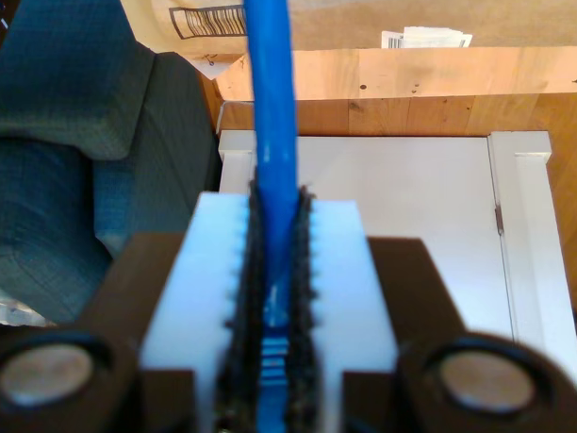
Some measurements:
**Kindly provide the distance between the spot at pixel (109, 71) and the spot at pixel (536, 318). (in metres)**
1.377 metres

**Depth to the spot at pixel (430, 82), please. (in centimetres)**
69.4 centimetres

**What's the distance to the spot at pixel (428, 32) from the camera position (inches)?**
19.5 inches

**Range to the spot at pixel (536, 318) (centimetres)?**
172.9 centimetres

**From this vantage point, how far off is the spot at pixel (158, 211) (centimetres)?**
133.9 centimetres

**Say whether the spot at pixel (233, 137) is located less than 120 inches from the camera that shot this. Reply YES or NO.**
YES

